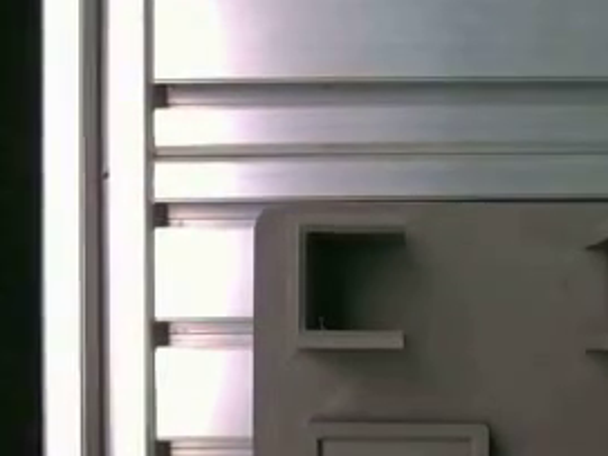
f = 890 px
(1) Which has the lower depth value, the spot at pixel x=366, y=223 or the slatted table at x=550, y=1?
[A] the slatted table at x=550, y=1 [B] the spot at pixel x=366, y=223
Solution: B
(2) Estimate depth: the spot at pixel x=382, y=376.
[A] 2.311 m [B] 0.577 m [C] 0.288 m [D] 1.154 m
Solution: C
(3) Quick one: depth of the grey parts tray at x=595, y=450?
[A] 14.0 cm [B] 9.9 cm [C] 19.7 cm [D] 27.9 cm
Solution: D
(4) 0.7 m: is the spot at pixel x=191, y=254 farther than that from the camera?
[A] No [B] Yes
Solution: A
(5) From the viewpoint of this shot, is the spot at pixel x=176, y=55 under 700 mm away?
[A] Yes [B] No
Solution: A
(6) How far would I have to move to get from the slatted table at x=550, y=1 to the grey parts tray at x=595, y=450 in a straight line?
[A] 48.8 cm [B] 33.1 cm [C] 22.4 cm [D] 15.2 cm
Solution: D
